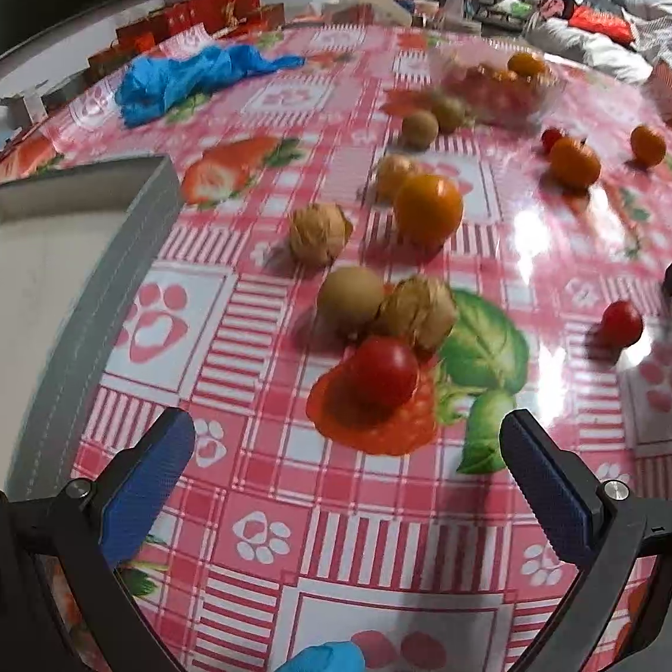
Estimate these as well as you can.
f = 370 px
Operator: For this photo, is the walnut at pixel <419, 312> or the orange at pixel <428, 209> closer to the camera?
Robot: the walnut
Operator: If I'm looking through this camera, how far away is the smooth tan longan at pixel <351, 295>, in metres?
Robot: Approximately 0.135 metres.
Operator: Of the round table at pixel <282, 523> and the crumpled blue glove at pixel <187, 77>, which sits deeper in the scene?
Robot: The farther one is the crumpled blue glove.
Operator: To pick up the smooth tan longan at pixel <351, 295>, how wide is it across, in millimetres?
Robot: Close to 23 millimetres.
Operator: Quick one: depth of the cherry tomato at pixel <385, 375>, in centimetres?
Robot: The camera is 11.9 centimetres from the cherry tomato at pixel <385, 375>.
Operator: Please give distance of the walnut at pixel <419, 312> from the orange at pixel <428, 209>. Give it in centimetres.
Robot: Close to 5.4 centimetres.
